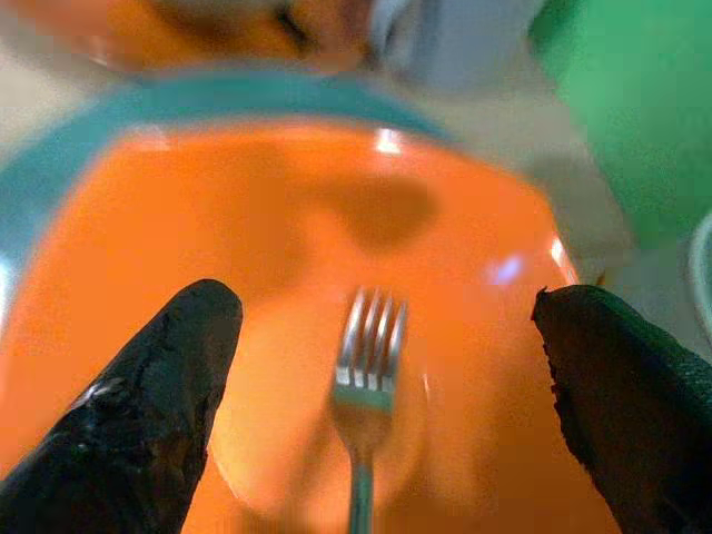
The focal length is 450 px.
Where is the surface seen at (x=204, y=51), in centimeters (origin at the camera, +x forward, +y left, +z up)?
(21.6, 7.3, 10.1)

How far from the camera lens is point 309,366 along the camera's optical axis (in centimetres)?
17.5

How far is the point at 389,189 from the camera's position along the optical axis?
0.17 m

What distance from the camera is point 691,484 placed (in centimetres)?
6.0

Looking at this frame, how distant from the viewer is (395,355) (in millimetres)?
182

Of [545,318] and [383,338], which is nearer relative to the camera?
[545,318]

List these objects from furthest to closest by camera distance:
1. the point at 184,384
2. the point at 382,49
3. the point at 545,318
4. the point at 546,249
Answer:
the point at 382,49
the point at 546,249
the point at 545,318
the point at 184,384

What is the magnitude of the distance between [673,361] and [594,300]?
0.02 metres

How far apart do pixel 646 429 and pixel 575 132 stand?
0.26 metres

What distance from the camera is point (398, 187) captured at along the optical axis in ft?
0.54

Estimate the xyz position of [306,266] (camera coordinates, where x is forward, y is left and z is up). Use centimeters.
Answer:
(17.3, 1.9, -0.1)

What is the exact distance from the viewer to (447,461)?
164 millimetres

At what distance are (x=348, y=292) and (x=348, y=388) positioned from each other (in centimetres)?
3.8

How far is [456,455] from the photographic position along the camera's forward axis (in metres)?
0.16

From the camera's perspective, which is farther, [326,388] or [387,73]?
[387,73]

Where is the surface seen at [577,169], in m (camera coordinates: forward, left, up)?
(0.278, -0.136, 0.058)

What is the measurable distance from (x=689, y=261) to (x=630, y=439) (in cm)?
12.8

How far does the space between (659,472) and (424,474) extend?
11.2 cm

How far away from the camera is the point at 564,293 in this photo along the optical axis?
9.2cm

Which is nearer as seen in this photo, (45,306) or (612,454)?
(612,454)

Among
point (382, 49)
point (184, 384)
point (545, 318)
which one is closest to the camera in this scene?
point (184, 384)

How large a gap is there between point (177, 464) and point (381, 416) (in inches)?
4.66

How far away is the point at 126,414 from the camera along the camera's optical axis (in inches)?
2.37
